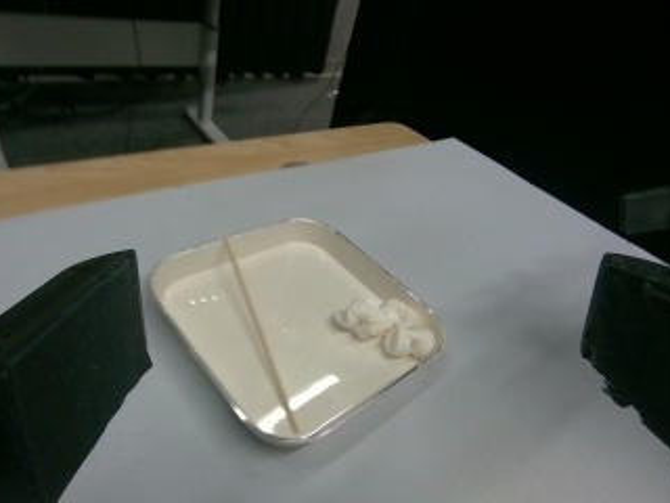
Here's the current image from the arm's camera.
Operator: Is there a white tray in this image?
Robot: yes
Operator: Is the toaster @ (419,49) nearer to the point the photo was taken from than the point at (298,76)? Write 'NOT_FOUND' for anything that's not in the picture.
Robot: NOT_FOUND
